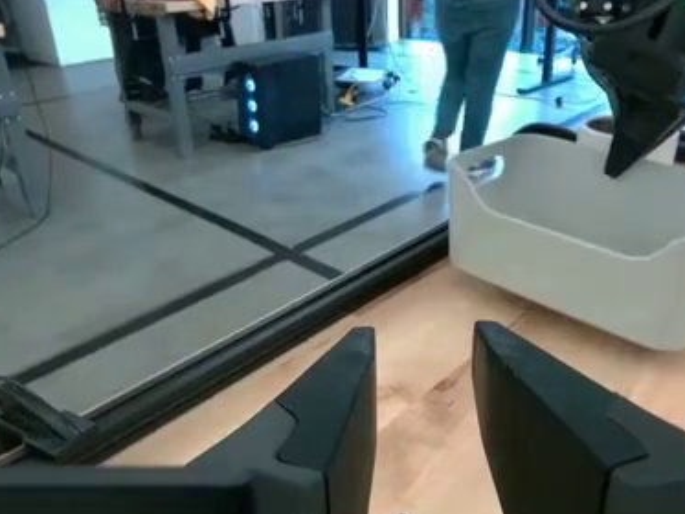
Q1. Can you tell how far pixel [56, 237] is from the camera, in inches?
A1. 108.4 in

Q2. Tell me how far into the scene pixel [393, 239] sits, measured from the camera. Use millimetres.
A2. 2586 mm

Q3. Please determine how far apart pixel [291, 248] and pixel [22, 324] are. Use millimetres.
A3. 1034 mm

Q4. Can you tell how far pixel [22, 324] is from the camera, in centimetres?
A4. 210.2 cm

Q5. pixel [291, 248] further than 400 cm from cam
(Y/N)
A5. N

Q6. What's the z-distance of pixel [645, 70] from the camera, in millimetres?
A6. 377 mm

